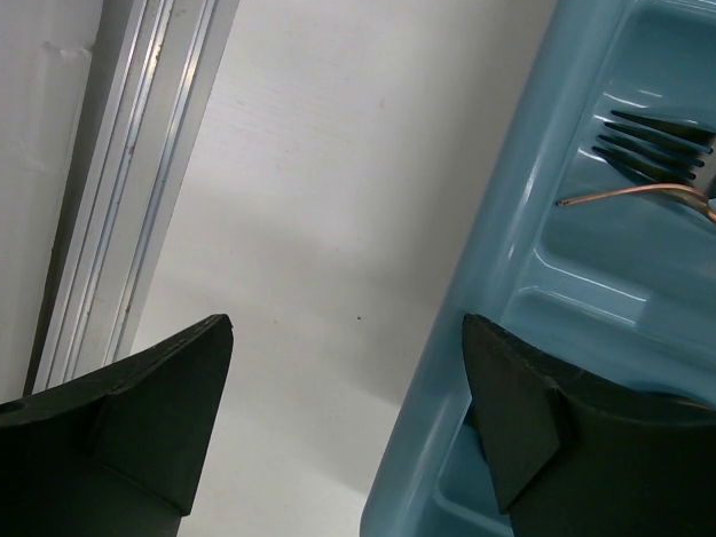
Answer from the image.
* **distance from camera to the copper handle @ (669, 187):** 0.207 meters
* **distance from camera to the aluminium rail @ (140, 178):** 0.295 meters
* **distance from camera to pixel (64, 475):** 0.067 meters
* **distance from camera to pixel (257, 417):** 0.277 meters
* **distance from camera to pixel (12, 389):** 0.364 meters
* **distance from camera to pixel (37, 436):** 0.061 meters
